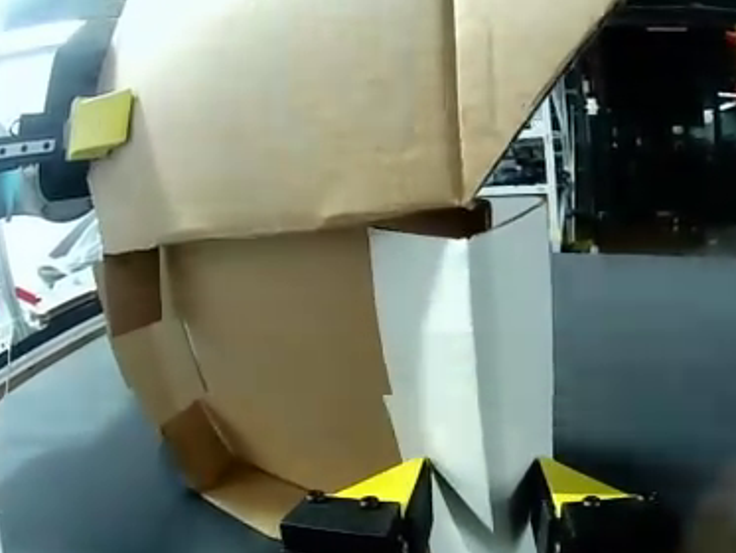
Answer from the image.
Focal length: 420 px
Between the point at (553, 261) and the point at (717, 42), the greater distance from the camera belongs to the point at (717, 42).
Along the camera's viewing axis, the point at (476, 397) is 0.077m out.
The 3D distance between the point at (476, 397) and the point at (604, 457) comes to 0.157m.
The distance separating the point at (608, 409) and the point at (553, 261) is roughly 0.368m.
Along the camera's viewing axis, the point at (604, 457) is 0.176m out.
